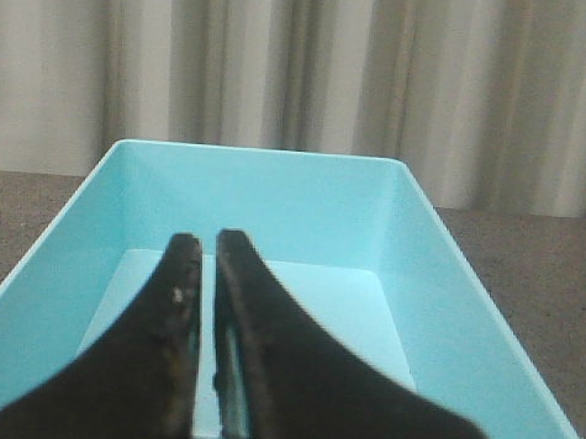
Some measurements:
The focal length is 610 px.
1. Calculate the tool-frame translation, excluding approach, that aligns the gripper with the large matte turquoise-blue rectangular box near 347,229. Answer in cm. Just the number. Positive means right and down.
[12.5, 18.9]
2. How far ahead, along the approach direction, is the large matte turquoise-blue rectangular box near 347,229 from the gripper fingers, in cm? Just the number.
35.9
